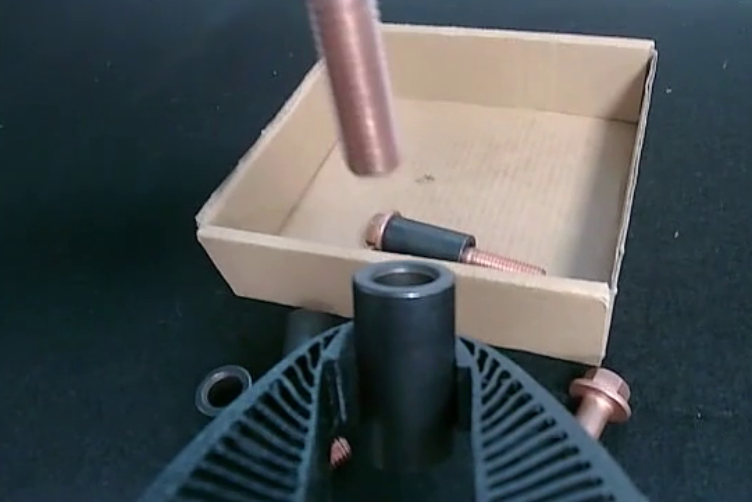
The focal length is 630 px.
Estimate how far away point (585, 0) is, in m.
0.389
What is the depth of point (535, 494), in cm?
8.7
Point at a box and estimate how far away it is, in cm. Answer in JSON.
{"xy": [524, 310], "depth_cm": 21.5}
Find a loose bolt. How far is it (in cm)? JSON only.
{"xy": [601, 399], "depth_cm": 20.8}
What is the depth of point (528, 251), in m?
0.257
